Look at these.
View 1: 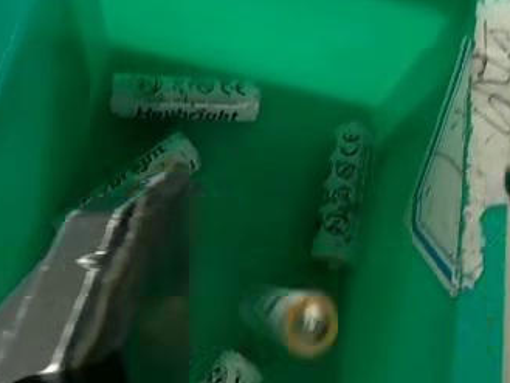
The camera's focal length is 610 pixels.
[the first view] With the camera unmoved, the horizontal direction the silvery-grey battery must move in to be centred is right.
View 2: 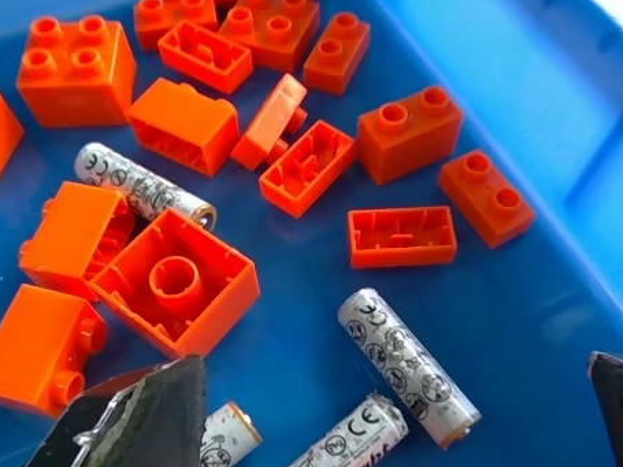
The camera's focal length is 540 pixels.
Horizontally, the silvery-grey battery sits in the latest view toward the right.
